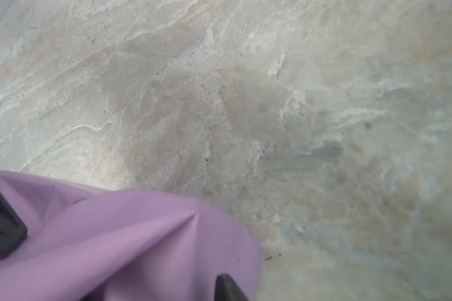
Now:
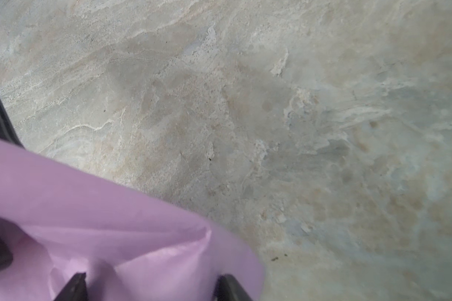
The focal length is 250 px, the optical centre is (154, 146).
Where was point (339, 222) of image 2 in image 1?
[332, 222]
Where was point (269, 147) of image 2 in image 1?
[264, 148]
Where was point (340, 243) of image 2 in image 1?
[333, 243]
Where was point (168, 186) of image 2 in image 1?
[166, 186]
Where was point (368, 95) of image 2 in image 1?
[363, 96]
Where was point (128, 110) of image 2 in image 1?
[127, 111]
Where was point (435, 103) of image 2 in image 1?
[430, 104]
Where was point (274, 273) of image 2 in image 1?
[268, 273]
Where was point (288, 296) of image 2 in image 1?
[282, 295]
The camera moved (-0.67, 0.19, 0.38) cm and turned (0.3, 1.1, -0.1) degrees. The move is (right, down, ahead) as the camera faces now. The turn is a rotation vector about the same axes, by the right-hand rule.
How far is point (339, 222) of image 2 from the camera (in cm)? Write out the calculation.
Match in image 1: (332, 222)
Lens distortion: small, but non-square pixels can throw off triangulation
Depth ≈ 17.0 cm
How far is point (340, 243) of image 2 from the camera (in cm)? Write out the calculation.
Match in image 1: (333, 243)
Lens distortion: small, but non-square pixels can throw off triangulation
Depth ≈ 16.6 cm
